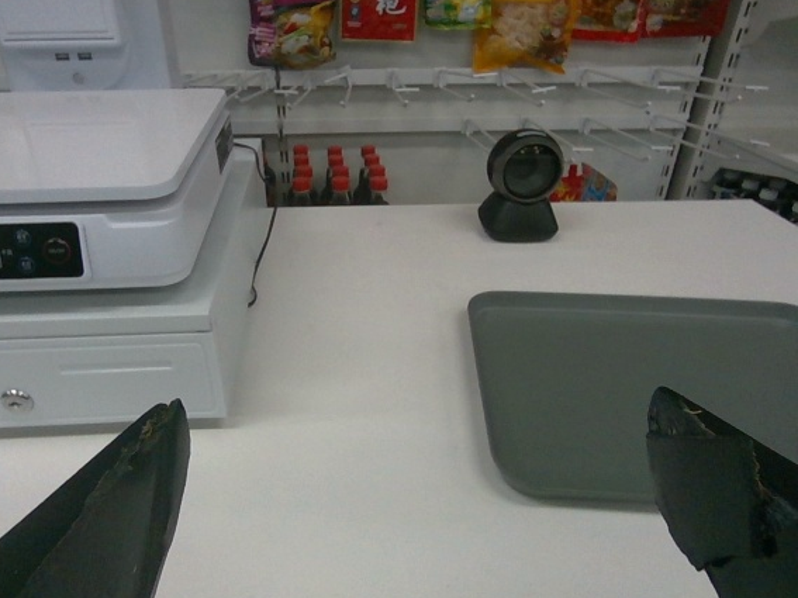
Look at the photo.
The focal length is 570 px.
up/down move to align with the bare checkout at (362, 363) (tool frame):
down by 0.243 m
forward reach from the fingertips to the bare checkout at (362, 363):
0.320 m
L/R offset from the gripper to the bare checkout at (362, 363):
left by 0.005 m
